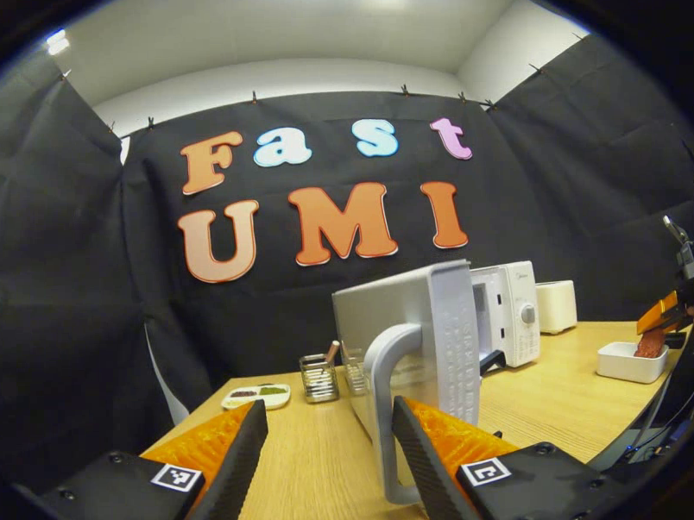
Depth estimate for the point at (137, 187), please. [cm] 87.4
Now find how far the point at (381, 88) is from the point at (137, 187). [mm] 1438
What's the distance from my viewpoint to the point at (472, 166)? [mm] 1064
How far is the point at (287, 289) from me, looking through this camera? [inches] 36.1
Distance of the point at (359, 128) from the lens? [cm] 107.9
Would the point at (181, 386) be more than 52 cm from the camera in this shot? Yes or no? yes
